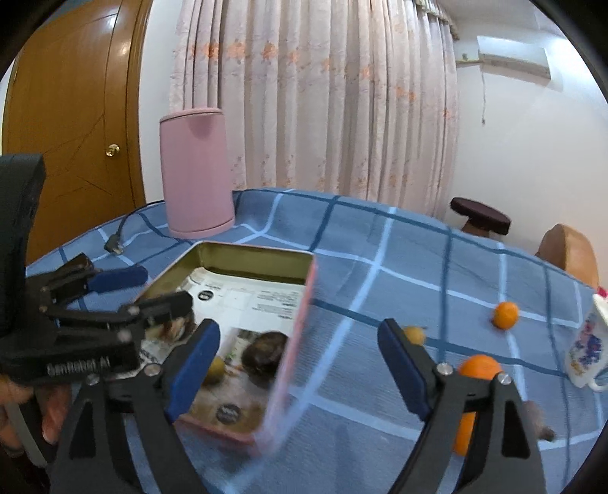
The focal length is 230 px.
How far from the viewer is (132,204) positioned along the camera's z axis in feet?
2.888

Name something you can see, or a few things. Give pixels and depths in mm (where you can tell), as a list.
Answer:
- pink cylinder (196, 173): 343 mm
- paper-lined metal tray (251, 257): 276 mm
- stool (481, 219): 1433 mm
- white printed mug (585, 353)
- yellow-green citrus (217, 367)
- dark fruit (266, 352): 157 mm

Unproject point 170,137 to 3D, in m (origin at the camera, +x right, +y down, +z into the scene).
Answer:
(-0.208, -0.203, 0.305)

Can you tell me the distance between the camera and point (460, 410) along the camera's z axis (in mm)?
48

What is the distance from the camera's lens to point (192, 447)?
109mm

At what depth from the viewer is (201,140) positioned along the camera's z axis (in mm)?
320

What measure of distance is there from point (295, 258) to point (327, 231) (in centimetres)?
13.5

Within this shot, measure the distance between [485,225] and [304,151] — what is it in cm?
155.5

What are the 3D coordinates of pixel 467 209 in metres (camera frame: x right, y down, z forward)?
(1.403, -0.415, 1.504)

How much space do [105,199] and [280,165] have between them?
0.887 m

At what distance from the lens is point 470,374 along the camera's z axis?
131 mm

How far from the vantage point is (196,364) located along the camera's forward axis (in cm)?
8.1

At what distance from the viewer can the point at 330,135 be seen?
3.841 ft

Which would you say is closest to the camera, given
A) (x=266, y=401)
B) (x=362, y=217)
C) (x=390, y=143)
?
(x=266, y=401)

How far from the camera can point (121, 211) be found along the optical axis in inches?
33.52

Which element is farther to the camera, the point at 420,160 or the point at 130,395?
the point at 420,160

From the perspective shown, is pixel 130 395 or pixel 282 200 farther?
pixel 282 200

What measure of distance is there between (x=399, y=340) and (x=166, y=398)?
9.3 cm
